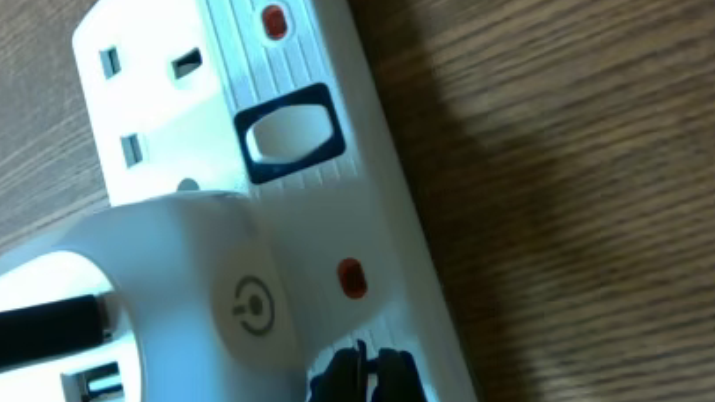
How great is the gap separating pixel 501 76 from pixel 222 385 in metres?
0.077

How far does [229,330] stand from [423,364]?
0.132ft

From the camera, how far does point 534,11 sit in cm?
11.0

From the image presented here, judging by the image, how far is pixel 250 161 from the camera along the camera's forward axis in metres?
0.116

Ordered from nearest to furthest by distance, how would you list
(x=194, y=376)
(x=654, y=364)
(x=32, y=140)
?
1. (x=194, y=376)
2. (x=654, y=364)
3. (x=32, y=140)

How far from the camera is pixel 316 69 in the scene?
0.376 ft

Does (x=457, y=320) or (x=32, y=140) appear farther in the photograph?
(x=32, y=140)

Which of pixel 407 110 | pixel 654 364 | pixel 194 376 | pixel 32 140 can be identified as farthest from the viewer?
pixel 32 140

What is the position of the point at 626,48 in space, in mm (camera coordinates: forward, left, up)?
(103, -50, 28)

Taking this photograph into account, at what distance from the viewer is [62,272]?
90mm

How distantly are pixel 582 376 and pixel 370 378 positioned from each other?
41 millimetres

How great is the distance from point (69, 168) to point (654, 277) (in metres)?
0.168

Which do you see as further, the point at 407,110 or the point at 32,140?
the point at 32,140

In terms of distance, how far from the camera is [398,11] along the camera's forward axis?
0.125 meters

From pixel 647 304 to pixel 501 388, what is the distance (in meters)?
0.034

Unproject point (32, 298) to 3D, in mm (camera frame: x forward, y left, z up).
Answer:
(93, 52, -16)

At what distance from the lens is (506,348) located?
118 mm

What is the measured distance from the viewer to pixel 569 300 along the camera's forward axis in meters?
0.111

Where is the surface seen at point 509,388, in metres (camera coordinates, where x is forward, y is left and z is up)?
(0.118, -0.031, -0.038)

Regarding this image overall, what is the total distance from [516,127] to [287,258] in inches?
2.06

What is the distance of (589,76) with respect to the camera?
0.349 ft

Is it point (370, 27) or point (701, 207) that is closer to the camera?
point (701, 207)

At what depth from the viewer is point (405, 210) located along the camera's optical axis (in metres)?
0.119
